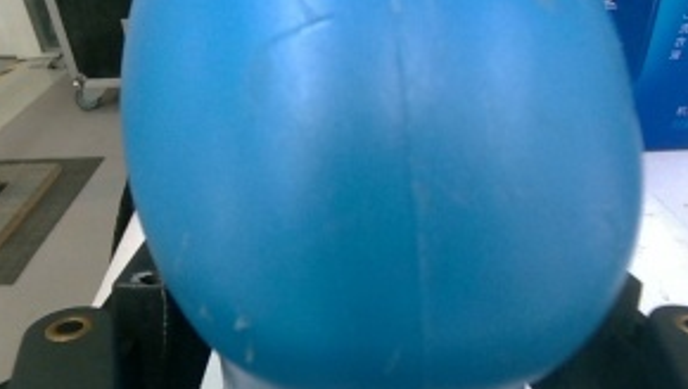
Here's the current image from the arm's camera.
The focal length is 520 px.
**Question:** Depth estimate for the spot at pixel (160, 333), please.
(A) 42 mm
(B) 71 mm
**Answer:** (B) 71 mm

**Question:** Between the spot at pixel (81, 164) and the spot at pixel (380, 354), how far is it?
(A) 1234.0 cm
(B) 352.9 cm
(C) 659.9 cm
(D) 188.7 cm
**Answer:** (D) 188.7 cm

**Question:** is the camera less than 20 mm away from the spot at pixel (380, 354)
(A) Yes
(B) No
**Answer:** (B) No

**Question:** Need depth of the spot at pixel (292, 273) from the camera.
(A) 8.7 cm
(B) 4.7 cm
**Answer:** (B) 4.7 cm

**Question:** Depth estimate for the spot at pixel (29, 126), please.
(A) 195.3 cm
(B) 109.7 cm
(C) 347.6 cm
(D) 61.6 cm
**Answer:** (A) 195.3 cm

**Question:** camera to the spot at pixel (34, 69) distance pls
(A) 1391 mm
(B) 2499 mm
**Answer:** (B) 2499 mm

